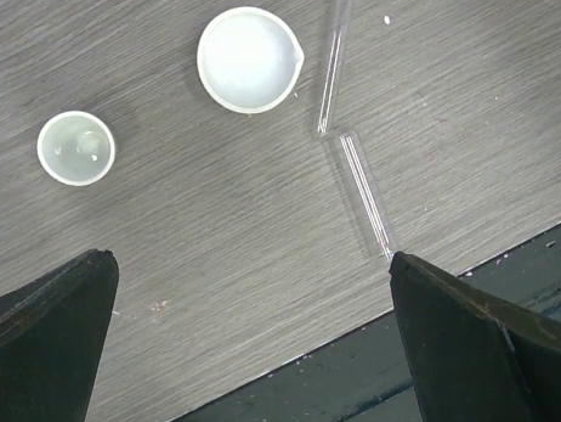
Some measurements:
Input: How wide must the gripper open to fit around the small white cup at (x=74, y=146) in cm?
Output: roughly 4.6cm
